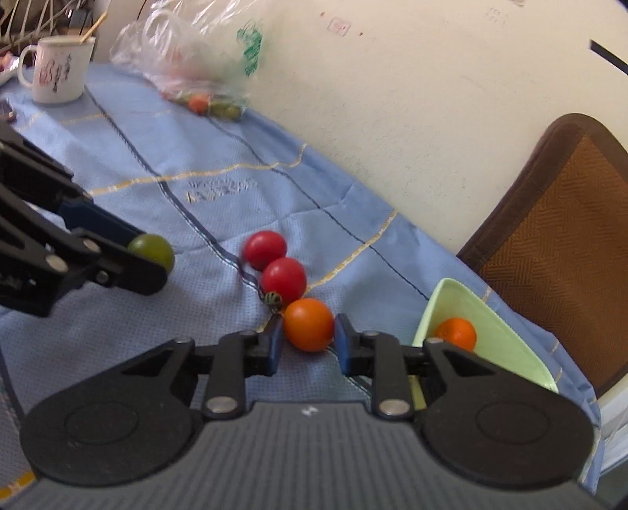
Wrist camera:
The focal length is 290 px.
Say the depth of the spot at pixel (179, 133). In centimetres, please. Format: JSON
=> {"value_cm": 30.4}
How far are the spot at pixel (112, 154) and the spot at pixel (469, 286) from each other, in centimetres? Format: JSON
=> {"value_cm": 40.1}
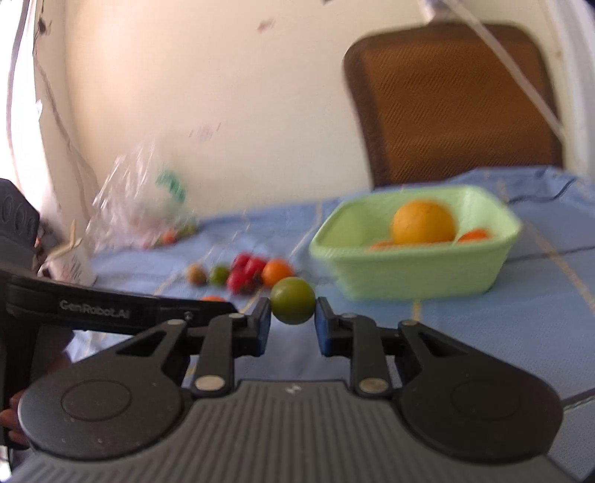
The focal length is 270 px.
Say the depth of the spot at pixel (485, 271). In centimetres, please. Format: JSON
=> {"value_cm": 16.7}
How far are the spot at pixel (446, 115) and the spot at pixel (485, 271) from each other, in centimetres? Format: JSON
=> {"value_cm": 30.9}
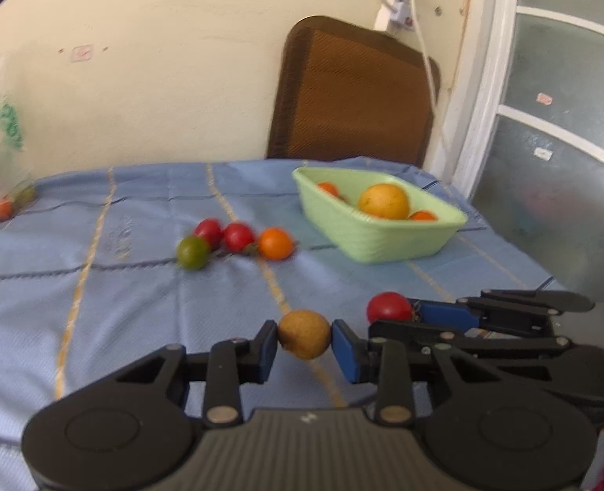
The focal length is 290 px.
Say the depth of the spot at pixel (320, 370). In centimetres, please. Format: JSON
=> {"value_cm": 16.4}
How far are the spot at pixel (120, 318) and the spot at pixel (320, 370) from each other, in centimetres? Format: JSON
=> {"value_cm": 13.6}
